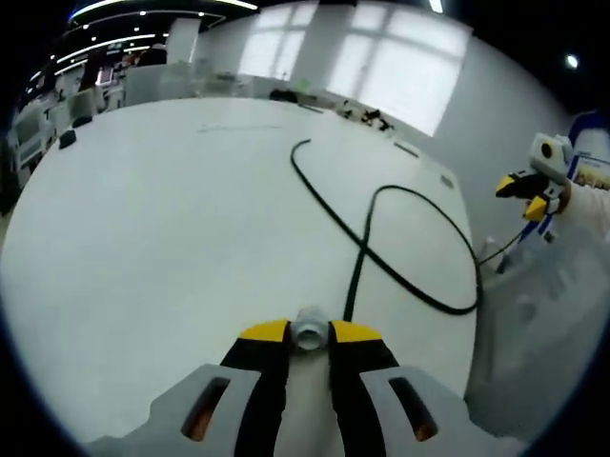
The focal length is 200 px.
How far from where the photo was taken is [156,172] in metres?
0.20

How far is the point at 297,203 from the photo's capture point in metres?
0.24

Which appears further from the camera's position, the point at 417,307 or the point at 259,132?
the point at 259,132

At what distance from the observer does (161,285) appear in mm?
111

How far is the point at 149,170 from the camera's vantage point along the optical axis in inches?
7.92

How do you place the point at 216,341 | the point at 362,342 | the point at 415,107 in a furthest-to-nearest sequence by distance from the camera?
the point at 415,107 → the point at 216,341 → the point at 362,342

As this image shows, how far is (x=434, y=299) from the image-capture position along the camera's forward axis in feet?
0.56

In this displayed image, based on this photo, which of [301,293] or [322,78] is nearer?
[301,293]

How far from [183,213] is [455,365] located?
29.9 centimetres

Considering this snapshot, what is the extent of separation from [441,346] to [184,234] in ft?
0.83

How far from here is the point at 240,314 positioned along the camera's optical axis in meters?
0.12

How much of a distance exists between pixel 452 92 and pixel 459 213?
2071 millimetres

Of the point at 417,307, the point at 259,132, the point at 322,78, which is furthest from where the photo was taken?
the point at 322,78

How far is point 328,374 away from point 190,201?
0.20 m

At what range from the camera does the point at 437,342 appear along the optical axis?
13.7 centimetres

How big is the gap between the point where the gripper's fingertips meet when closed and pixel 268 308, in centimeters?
3.4

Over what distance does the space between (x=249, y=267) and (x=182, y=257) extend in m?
0.06

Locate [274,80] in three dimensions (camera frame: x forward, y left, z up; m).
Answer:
(2.641, 0.557, 2.483)

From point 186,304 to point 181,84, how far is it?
305.7 cm

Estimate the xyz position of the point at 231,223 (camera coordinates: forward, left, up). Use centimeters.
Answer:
(18.0, 7.2, 0.7)

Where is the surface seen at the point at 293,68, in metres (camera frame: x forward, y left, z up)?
(2.359, 0.224, 2.492)

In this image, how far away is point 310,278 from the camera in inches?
6.30

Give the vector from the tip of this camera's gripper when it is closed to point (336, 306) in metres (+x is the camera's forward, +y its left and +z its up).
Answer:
(0.031, -0.019, 0.000)

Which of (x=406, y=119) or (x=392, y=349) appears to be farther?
(x=406, y=119)

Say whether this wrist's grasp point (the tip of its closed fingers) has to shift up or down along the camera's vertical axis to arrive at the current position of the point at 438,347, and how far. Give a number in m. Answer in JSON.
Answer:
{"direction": "down", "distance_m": 0.049}

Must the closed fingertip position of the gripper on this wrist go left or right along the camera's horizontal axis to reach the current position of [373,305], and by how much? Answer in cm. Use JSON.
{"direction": "right", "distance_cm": 5.2}

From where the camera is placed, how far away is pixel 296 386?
3.64 inches
